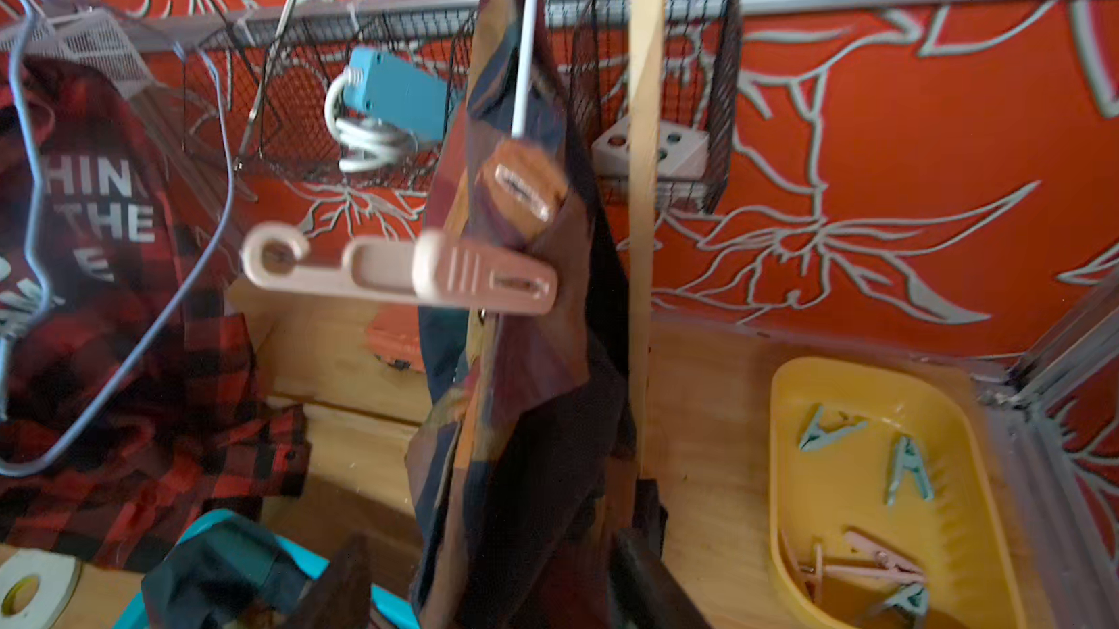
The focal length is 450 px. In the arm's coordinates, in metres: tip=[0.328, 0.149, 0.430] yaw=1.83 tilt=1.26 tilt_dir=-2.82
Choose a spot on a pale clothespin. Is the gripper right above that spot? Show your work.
Pale clothespin: at (492, 287)
Going straight down, the gripper lands at: (523, 612)
Offset right in the picture ≈ 0.003 m
Offset up in the picture ≈ 0.044 m
Picture right, in the arm's axes = (cos(yaw), sin(yaw)) = (cos(1.83), sin(1.83)) = (-0.256, 0.967)
Picture up, in the arm's axes = (-sin(yaw), cos(yaw)) = (-0.967, -0.256)
Move = offset right × picture right + offset up × picture up = 0.003 × (-0.256, 0.967) + 0.044 × (-0.967, -0.256) = (-0.043, -0.008) m
Goal = tip + move = (0.328, 0.149) + (-0.043, -0.008) = (0.285, 0.141) m
Length of the move = √((-0.043)² + (-0.008)²) = 0.044 m
Lined up (within 0.02 m)? 0.044 ≥ 0.02, so no
